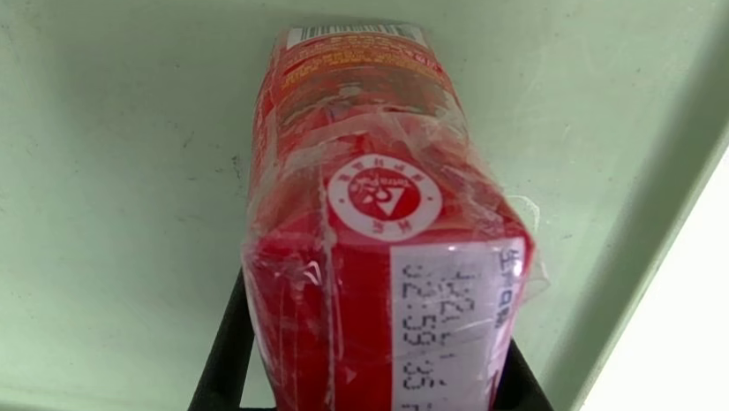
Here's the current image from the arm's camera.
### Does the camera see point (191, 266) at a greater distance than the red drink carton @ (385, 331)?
yes

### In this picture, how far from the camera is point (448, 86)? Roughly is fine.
Depth: 10cm.

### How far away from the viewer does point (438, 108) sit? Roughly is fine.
Close to 9cm.

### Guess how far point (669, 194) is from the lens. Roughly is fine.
Around 15cm.

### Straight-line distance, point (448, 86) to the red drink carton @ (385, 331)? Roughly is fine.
Looks like 6cm.

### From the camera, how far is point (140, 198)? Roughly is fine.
Depth: 15cm.

